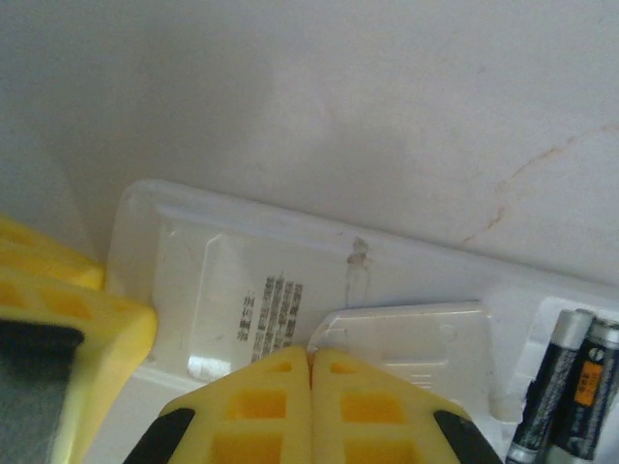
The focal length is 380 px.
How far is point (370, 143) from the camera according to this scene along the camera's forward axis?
0.330 feet

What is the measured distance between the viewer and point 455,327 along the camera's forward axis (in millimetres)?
87

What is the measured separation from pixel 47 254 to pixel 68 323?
1.30 inches

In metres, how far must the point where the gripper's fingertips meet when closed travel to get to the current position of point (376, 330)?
0.019

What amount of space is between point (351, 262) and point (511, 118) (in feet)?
0.182

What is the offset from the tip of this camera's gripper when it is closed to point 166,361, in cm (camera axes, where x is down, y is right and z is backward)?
(0.0, -3.8, -0.5)

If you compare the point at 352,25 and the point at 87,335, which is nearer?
the point at 87,335

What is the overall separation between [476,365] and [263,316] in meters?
0.051

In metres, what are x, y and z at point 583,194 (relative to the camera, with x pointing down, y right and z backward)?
(-0.010, 0.071, -0.097)

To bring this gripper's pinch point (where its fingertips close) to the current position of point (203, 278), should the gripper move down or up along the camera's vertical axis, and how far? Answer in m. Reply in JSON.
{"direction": "up", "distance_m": 0.022}

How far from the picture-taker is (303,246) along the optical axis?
9.1 cm

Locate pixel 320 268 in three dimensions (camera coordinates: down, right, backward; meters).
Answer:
(0.009, 0.003, -0.090)

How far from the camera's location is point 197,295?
0.312ft

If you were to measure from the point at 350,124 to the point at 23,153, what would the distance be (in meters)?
0.096

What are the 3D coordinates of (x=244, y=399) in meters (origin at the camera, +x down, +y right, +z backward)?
(0.032, -0.012, -0.071)

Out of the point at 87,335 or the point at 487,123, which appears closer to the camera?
the point at 87,335

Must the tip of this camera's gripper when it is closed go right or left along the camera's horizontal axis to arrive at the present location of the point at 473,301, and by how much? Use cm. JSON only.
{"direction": "right", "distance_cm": 3.7}

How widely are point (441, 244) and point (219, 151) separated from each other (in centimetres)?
6.6

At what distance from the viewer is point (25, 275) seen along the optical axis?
0.071 m

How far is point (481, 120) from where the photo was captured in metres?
0.097

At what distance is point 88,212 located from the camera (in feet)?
0.367

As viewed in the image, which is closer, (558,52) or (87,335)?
(87,335)

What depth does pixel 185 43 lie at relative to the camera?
10.1cm

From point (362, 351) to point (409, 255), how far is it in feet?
0.084

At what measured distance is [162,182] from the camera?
0.355 ft
